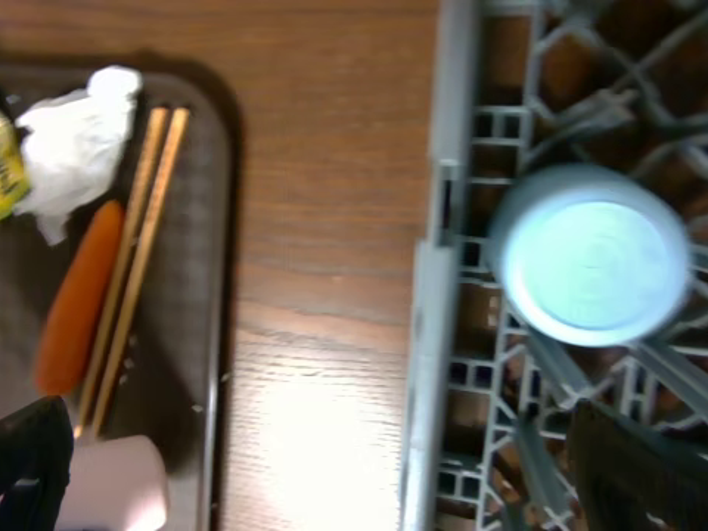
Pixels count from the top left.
Operator: Looking at this photo, what's the depth of the surface at column 89, row 33? Roughly is fine. Say it as you would aloud.
Robot: Twenty-nine centimetres.
Operator: Check which of the surface at column 84, row 193 and the surface at column 530, row 39 is farther from the camera.
Robot: The surface at column 84, row 193.
Operator: Report the depth value at the surface at column 379, row 267. Roughly is fine. Say it as you would aloud.
Robot: Twenty-eight centimetres.
Operator: How far away does the surface at column 693, row 421 sit from the point where this was shot? Roughly is fine. Say it as you would aloud.
Robot: Twenty-five centimetres.
Operator: Depth to the surface at column 686, row 440, please. Roughly is fine. Say it as you would aloud.
Robot: Twenty-six centimetres.
